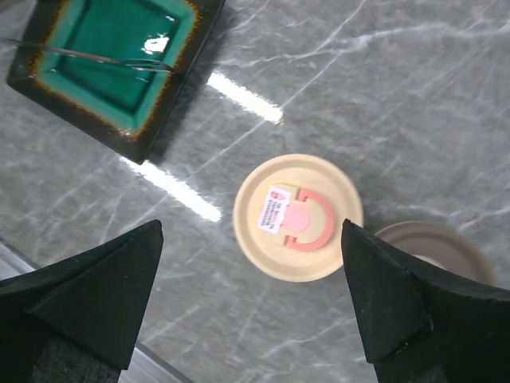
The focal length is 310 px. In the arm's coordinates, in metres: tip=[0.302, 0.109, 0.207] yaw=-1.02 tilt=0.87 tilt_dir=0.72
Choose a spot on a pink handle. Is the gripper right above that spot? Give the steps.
Pink handle: at (304, 193)
Where the gripper would land: (286, 206)
Error right in the image ≈ 0.015 m
Error up in the image ≈ 0.012 m
Image right, in the arm's axes = (cos(yaw), sin(yaw)) = (cos(-1.02), sin(-1.02)) = (0.523, -0.852)
Image up, in the arm's axes = (-sin(yaw), cos(yaw)) = (0.852, 0.523)
Move = error right × image right + error up × image up = 0.015 × (0.523, -0.852) + 0.012 × (0.852, 0.523) = (0.018, -0.007) m
Goal = tip + move = (0.302, 0.109) + (0.018, -0.007) = (0.320, 0.102) m
Distance to move = √(0.018² + (-0.007)²) = 0.019 m
Lined up (within 0.02 m)? 0.019 < 0.02, so yes
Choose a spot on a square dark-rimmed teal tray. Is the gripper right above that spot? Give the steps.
Square dark-rimmed teal tray: at (119, 104)
Where the gripper would land: (286, 206)
Error right in the image ≈ -0.201 m
Error up in the image ≈ 0.113 m
Image right, in the arm's axes = (cos(yaw), sin(yaw)) = (cos(-1.02), sin(-1.02)) = (0.523, -0.852)
Image up, in the arm's axes = (-sin(yaw), cos(yaw)) = (0.852, 0.523)
Move = error right × image right + error up × image up = -0.201 × (0.523, -0.852) + 0.113 × (0.852, 0.523) = (-0.009, 0.230) m
Goal = tip + move = (0.302, 0.109) + (-0.009, 0.230) = (0.293, 0.339) m
Distance to move = √((-0.009)² + 0.230²) = 0.230 m
Lined up (within 0.02 m)? 0.230 ≥ 0.02, so no
